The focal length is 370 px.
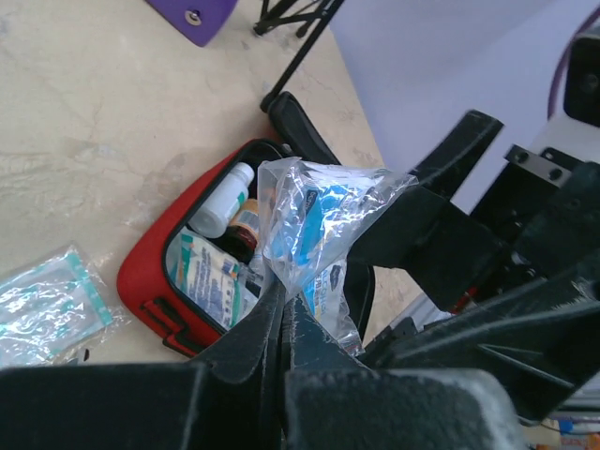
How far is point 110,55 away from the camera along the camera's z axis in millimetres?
399

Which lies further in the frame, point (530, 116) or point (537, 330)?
point (530, 116)

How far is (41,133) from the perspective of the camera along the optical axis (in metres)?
0.323

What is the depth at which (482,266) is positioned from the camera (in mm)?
188

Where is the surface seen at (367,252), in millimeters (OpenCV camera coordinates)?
(34, 13, 200)

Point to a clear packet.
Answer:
(319, 225)

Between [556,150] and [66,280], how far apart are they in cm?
35.9

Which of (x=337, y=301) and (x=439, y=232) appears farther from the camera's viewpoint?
(x=439, y=232)

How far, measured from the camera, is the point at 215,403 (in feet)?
0.134

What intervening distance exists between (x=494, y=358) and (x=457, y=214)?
9.1 centimetres

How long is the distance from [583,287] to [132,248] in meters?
0.344

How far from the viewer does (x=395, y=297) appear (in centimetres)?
69.4

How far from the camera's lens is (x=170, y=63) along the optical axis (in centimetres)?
45.9

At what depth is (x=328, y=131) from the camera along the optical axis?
700 mm

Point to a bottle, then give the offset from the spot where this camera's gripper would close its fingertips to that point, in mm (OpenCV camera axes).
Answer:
(225, 197), offset (-78, -57, 245)

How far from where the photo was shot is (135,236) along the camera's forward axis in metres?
0.359

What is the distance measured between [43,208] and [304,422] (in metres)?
0.356

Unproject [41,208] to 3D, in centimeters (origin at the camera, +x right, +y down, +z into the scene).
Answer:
(-22.4, -1.6, 30.5)

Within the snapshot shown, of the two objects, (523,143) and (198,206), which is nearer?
(198,206)
